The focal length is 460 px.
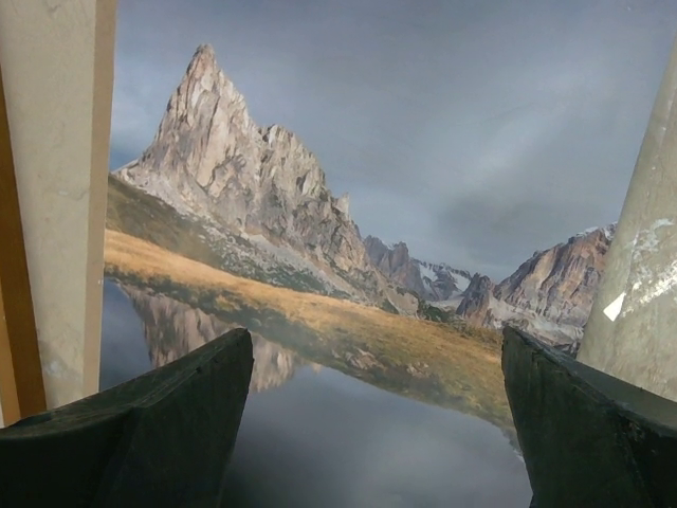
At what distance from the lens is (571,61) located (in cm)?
19.8

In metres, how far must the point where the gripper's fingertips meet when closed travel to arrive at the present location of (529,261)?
0.112

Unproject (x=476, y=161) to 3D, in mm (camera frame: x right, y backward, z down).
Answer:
(68, -221, -45)

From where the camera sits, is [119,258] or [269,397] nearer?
[269,397]

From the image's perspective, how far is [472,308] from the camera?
233mm

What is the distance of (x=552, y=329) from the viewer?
220 mm

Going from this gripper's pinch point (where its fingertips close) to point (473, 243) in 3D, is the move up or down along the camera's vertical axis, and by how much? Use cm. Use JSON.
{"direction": "up", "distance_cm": 3.3}

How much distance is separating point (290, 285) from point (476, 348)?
111 millimetres

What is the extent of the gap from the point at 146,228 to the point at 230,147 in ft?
0.272

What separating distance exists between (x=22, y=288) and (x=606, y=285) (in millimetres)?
394

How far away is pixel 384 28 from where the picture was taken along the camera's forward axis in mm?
228

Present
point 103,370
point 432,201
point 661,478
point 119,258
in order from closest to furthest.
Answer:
point 661,478 → point 432,201 → point 119,258 → point 103,370

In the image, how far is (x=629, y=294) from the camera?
204 mm

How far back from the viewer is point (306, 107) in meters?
0.251

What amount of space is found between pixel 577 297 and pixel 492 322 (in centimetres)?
4.3

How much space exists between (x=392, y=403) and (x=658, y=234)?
0.530ft

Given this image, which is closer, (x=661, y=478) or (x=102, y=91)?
(x=661, y=478)

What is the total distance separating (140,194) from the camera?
11.99 inches

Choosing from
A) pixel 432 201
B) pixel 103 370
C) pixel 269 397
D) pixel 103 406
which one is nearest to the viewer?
pixel 103 406

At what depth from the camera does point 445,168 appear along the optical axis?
22.7 centimetres

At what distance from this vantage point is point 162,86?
284mm

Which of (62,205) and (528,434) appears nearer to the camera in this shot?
(528,434)

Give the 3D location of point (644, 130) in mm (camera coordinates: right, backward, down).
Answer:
(136, -192, -55)

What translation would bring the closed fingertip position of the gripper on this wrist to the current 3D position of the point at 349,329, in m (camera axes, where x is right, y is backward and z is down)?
(-0.005, -0.114, 0.015)

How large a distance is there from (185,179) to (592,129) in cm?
22.7

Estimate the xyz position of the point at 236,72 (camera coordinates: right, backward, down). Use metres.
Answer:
(-0.056, -0.264, -0.101)

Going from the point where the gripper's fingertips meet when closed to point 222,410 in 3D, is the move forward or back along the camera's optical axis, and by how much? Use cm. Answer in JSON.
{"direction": "back", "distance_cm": 2.4}
